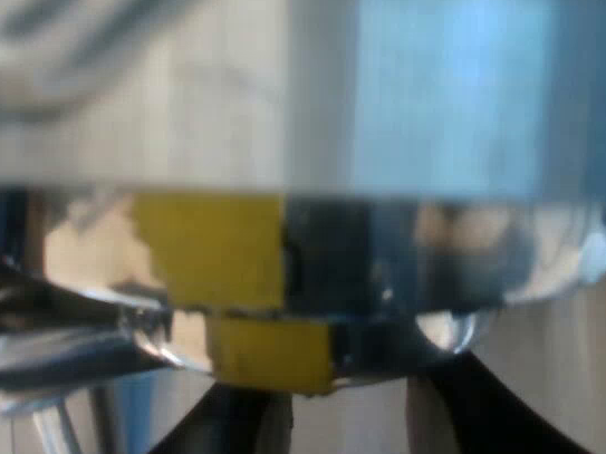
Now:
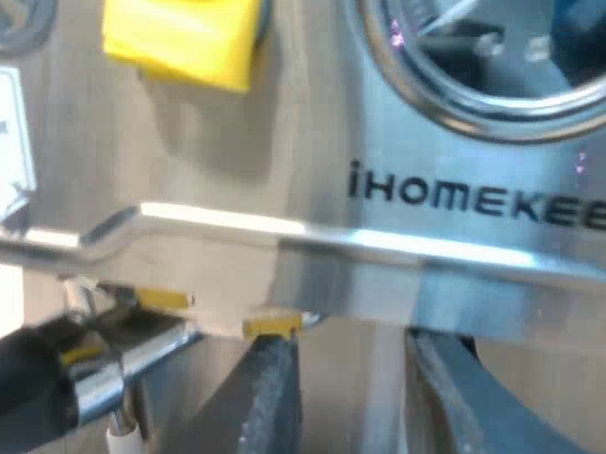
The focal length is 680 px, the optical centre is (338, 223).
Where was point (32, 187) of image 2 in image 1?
out of view
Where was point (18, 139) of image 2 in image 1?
out of view
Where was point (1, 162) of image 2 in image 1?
out of view
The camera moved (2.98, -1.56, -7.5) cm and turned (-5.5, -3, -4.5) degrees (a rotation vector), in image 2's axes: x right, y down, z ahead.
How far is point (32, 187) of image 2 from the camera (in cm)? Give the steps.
Match in image 1: out of view, so can't triangulate
Depth by eye ~ 11.7 cm
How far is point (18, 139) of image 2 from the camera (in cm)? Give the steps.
Match in image 1: out of view, so can't triangulate
Depth by eye ~ 11.3 cm
